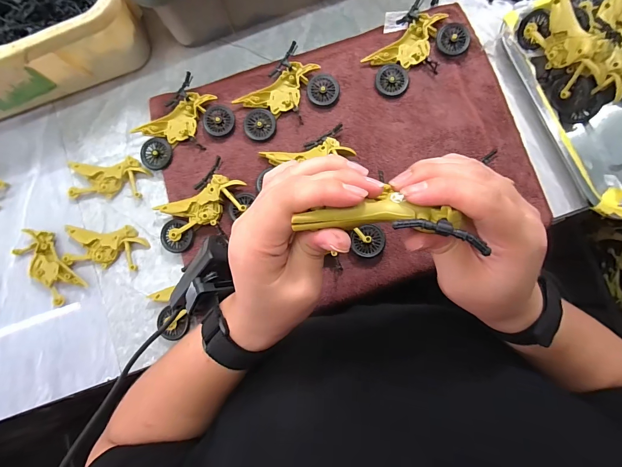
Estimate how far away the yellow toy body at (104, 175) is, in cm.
39.2
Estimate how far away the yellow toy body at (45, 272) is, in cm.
38.2
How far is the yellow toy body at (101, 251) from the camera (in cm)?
38.2
